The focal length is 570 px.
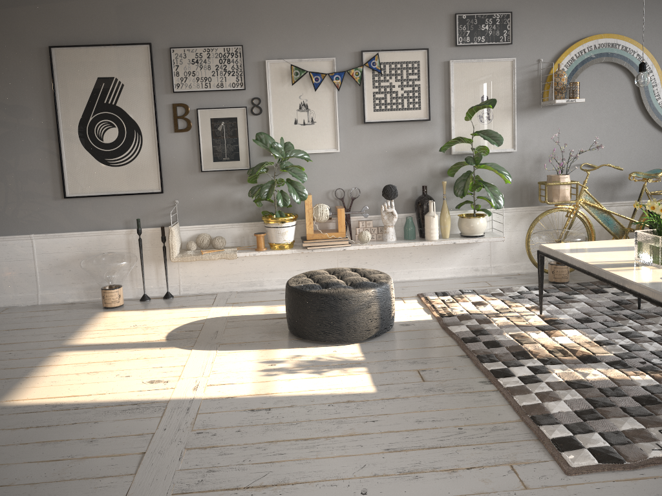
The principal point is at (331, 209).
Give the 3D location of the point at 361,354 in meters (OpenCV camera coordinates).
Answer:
(0.18, 0.86, 3.37)

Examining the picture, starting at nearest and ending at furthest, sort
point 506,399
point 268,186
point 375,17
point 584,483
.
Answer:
point 584,483
point 506,399
point 268,186
point 375,17

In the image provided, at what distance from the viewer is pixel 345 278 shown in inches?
151

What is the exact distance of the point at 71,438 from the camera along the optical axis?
2.54 metres

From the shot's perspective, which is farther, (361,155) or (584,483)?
(361,155)

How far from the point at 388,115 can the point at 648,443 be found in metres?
3.25

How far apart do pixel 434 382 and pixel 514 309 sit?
1.34 m

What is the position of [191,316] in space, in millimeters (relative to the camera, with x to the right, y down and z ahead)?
(-1049, 804, 4289)

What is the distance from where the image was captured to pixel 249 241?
494 cm

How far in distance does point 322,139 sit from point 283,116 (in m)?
0.38

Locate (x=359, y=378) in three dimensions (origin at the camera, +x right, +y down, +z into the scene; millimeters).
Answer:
(152, 900, 3029)

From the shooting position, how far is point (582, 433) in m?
2.33

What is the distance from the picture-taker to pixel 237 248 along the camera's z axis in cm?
479

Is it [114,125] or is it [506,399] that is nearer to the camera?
[506,399]

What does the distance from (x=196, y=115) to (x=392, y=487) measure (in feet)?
11.5

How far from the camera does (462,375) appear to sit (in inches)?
119

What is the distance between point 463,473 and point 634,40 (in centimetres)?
432

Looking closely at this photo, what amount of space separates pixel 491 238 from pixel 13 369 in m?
3.59

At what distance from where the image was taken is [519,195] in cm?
508

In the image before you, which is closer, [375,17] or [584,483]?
[584,483]

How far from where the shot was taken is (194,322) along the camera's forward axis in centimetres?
413

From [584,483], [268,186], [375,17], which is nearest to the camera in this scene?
[584,483]

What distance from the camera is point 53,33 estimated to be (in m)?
4.63
